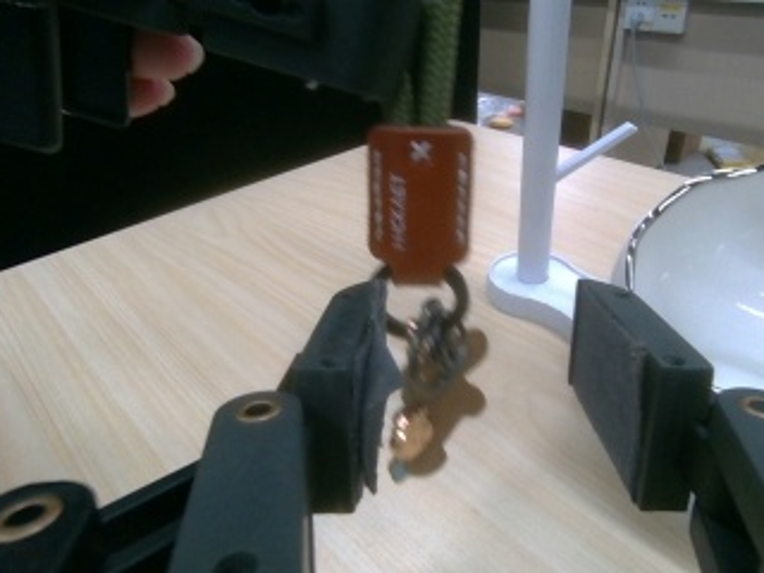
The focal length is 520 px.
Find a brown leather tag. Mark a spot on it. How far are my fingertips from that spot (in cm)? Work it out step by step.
Where the fingertips would meet: at (474, 316), depth ≈ 11.2 cm
Brown leather tag: at (419, 204), depth ≈ 11.7 cm
Ahead = object depth - fingertip depth = 11.7 - 11.2 = 0.5 cm
Right of the fingertips ≈ -1.2 cm
Down from the fingertips ≈ -2.5 cm
Straight-line distance = √(ahead² + right² + down²) = √(0.5² + (-1.2)² + (-2.5)²) = 2.8 cm
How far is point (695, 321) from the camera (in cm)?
24.8
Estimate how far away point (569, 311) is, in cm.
30.5
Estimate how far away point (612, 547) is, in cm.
20.2
